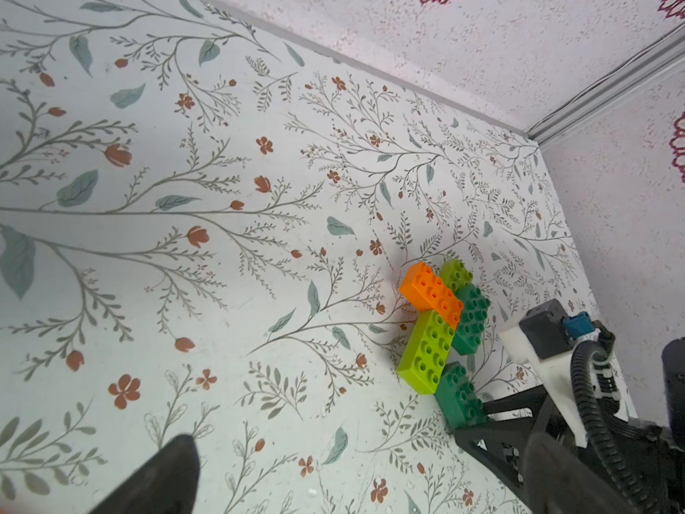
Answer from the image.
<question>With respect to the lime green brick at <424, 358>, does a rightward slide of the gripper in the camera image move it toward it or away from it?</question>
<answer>toward it</answer>
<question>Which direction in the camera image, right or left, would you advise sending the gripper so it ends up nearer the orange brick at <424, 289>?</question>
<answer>right</answer>
